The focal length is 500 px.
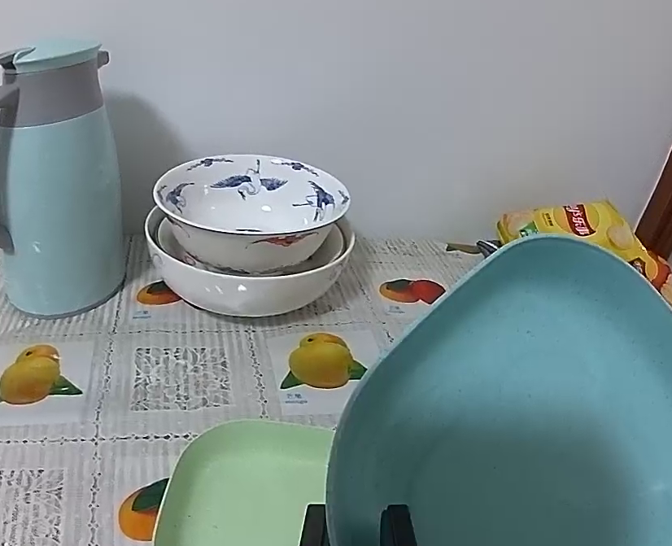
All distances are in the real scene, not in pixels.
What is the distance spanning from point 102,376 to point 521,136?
0.567 meters

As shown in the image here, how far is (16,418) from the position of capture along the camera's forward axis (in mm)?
309

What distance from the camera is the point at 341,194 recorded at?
0.480 meters

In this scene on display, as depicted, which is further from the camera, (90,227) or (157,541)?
(90,227)

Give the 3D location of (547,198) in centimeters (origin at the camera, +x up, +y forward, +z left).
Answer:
(12.1, 68.9, -30.5)

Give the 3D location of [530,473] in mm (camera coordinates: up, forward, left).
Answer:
(-57, 131, -58)

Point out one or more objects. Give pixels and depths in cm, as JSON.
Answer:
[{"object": "light green square plate", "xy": [233, 520], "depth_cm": 27.2}, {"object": "blue square plate", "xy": [543, 447], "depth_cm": 13.6}, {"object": "blue thermos jug", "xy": [54, 186], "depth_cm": 36.0}]

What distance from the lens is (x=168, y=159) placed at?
519 millimetres

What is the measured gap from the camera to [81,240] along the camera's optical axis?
0.399m

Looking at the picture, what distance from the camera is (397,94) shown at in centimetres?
55.5

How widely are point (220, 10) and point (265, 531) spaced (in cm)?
47.1

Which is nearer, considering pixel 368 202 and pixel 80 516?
pixel 80 516

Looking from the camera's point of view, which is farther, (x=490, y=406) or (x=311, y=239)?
(x=311, y=239)

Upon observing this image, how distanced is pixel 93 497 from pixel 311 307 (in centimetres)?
27.1

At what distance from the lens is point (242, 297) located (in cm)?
40.0

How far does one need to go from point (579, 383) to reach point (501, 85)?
0.526 meters

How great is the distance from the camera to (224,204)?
0.520 m

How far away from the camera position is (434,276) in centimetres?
57.7
